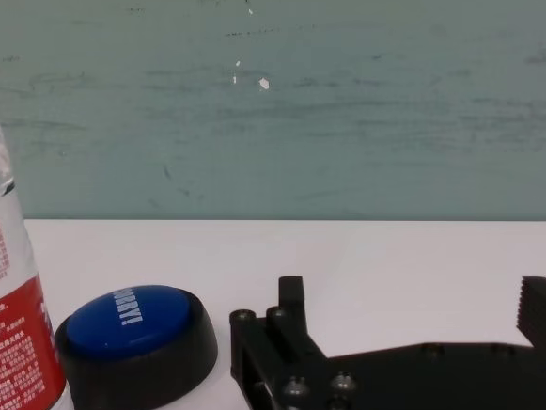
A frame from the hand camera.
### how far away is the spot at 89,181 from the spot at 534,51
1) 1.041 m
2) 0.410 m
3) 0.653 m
2)

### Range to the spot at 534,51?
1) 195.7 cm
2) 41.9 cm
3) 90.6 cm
2)

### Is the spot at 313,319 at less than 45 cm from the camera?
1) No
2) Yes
2)

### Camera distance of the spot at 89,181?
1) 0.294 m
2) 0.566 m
2)

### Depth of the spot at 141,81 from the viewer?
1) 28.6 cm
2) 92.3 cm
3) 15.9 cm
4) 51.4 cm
4)

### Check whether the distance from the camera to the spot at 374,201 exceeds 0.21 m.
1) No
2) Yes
2)

